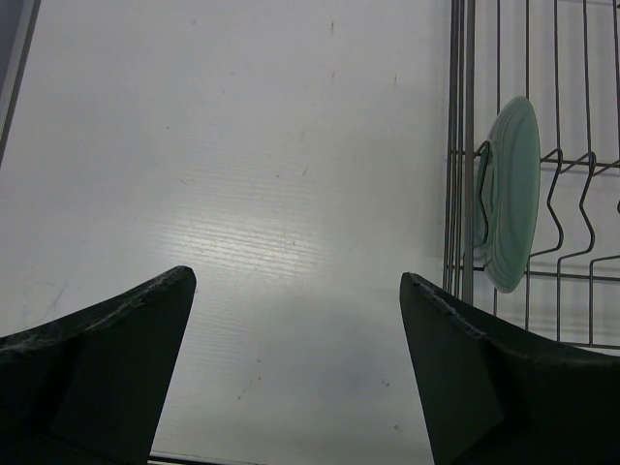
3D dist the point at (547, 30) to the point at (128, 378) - 19 inches
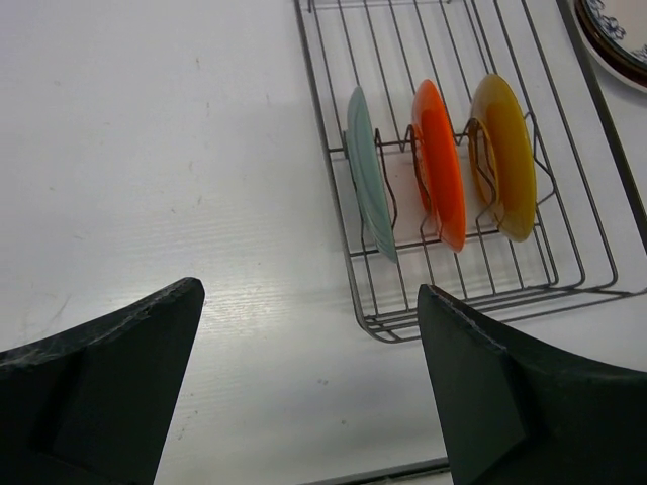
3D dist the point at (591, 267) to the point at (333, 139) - 12 inches
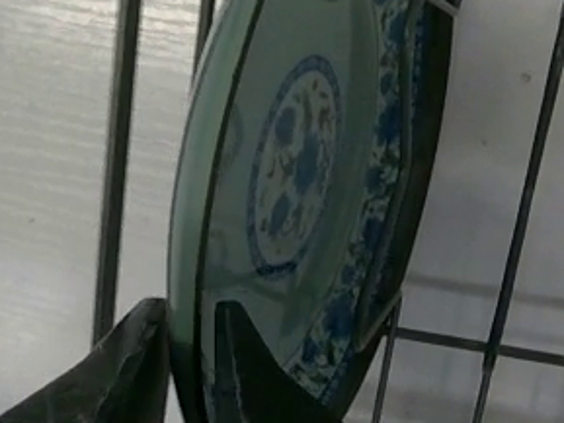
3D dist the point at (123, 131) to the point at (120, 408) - 7 inches
